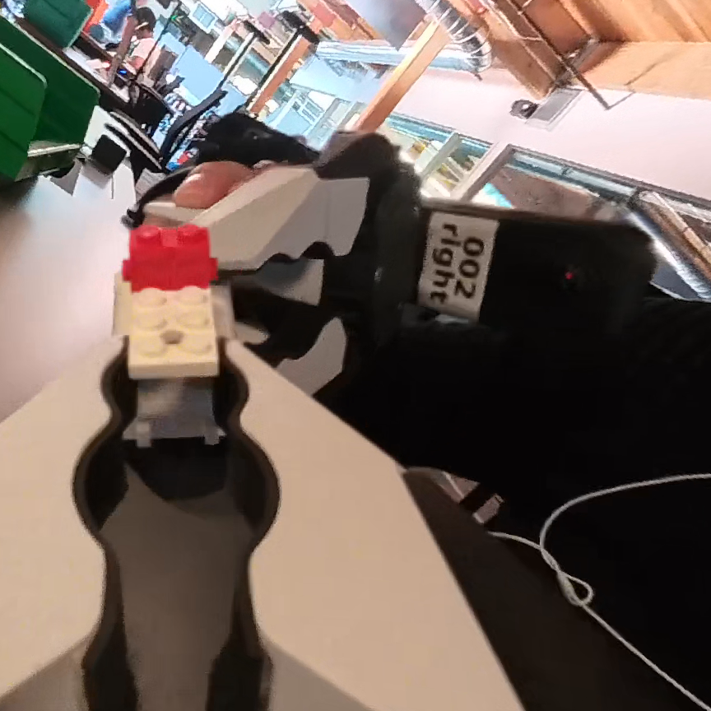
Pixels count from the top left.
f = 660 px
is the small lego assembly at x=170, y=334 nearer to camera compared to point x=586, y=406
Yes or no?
Yes
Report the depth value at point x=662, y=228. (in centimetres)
Estimated at 540.2 centimetres.
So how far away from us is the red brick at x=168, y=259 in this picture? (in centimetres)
It's roughly 12.7 centimetres from the lens.
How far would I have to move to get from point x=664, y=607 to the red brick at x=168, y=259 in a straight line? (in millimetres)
Approximately 280 millimetres.
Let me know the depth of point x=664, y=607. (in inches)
12.5 inches from the camera.
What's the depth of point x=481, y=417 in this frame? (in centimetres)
It's roughly 43.2 centimetres from the lens.
